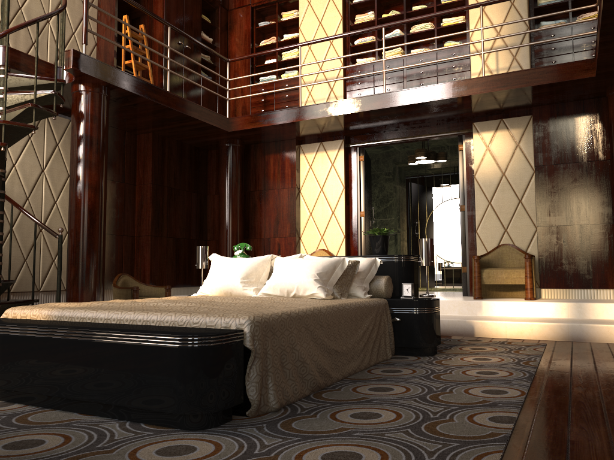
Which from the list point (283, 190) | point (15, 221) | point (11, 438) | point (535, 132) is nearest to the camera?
point (11, 438)

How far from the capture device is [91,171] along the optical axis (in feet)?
15.0

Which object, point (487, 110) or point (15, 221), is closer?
point (15, 221)

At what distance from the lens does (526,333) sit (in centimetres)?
423

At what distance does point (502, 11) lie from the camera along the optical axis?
5.66m

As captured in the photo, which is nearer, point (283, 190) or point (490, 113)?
point (490, 113)

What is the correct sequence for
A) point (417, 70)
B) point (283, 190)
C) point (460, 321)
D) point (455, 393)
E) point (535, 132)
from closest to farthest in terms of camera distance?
point (455, 393)
point (460, 321)
point (535, 132)
point (417, 70)
point (283, 190)

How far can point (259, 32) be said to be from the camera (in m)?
7.32

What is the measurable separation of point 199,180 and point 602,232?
15.4 ft

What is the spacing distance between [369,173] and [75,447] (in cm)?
573

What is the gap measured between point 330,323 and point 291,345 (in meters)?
0.40

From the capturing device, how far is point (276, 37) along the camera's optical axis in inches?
290

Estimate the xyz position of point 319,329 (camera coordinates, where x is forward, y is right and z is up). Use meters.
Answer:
(2.46, 0.06, -0.46)

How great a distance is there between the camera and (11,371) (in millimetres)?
2180

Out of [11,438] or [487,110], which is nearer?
[11,438]

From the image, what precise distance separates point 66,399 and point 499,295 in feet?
14.4

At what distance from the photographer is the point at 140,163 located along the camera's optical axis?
6.29 meters

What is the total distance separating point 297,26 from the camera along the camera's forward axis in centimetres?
721

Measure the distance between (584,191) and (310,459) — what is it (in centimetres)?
458

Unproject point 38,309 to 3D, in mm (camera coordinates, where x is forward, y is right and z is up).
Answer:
(2524, -1274, -377)

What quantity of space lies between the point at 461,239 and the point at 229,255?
273 cm

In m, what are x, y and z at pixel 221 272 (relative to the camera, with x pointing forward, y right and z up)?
(3.47, -0.56, -0.28)

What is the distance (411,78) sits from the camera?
613 centimetres
